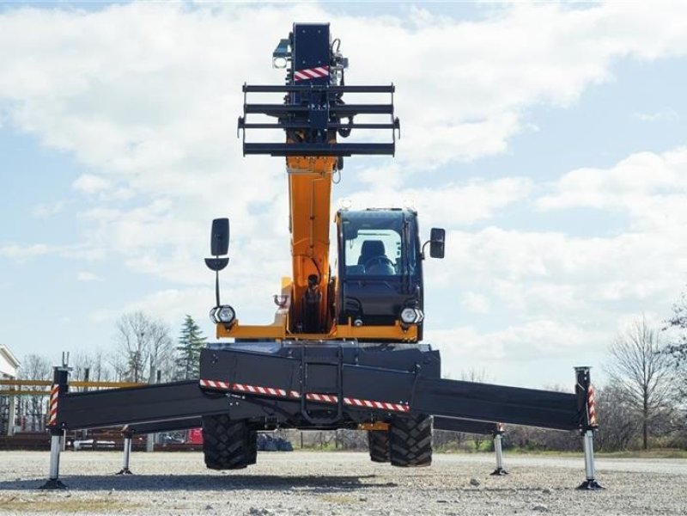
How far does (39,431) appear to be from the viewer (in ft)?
122

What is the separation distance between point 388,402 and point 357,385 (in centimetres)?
41

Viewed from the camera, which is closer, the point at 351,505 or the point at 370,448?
the point at 351,505

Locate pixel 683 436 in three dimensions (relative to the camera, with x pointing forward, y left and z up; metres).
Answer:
(39.72, -13.89, -7.27)

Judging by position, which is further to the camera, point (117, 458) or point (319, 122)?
point (117, 458)

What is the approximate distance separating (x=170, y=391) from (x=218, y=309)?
67.0 inches

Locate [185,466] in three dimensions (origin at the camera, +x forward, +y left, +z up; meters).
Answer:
(19.91, 3.24, -4.26)

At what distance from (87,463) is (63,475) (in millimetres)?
5562

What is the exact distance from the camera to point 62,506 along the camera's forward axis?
911cm

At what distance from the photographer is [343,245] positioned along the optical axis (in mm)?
13703

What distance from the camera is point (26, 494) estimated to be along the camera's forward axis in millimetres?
10398

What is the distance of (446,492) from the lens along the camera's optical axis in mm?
11188

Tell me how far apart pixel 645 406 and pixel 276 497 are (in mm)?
36842

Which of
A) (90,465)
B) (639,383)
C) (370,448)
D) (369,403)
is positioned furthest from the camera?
(639,383)

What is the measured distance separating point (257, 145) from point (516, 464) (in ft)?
41.5

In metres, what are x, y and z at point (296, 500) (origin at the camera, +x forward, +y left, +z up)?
(9.76, 0.47, -2.43)

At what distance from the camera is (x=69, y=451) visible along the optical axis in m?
32.0

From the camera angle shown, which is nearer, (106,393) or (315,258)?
(106,393)

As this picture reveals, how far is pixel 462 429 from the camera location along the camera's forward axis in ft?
50.0

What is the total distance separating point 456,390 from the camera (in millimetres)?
11383

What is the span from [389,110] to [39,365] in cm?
6796

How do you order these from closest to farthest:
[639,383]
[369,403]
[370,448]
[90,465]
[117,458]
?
1. [369,403]
2. [370,448]
3. [90,465]
4. [117,458]
5. [639,383]

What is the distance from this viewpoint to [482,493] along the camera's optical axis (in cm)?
1109
